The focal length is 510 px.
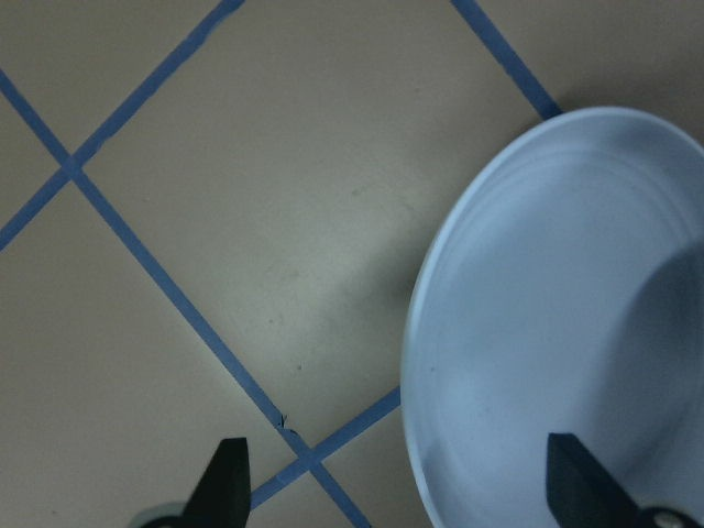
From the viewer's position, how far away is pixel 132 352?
321mm

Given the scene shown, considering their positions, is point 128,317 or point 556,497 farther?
point 128,317

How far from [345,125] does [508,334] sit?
14.2 centimetres

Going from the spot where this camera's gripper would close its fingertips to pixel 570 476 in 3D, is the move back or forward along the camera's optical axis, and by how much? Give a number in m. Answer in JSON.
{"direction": "back", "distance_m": 0.030}

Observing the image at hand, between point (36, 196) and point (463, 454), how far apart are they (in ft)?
0.962

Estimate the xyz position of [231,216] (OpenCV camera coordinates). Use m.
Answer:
(-0.072, -0.029, 0.297)

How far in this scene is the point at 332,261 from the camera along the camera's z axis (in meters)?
0.291

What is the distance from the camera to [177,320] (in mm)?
313

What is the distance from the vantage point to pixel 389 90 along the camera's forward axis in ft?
0.892

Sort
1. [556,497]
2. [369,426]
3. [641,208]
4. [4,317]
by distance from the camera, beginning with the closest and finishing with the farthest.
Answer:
[556,497] → [641,208] → [369,426] → [4,317]

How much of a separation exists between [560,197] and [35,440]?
0.364m

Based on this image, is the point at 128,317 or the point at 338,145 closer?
the point at 338,145

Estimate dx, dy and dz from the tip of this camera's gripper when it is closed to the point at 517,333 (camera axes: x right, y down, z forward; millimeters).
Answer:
(73, -22, 109)

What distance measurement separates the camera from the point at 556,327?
0.881 ft

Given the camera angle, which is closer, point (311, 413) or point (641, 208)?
point (641, 208)

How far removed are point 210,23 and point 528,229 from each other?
0.206m

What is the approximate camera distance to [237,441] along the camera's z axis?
0.143 m

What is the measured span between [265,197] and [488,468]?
188 millimetres

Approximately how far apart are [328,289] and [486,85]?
139mm

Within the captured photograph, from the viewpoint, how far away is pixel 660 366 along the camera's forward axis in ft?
0.881

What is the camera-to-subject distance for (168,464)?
1.079 feet

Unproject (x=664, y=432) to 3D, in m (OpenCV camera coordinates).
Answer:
(0.165, 0.089, 0.271)

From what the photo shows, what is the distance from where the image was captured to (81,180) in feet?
1.016

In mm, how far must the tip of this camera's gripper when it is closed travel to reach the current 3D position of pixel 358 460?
160

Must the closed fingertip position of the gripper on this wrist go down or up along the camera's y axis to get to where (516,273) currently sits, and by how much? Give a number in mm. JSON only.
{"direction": "up", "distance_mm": 54}

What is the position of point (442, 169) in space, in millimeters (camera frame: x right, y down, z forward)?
(47, -52, 273)

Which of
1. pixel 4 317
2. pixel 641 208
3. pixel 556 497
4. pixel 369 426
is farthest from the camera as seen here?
pixel 4 317
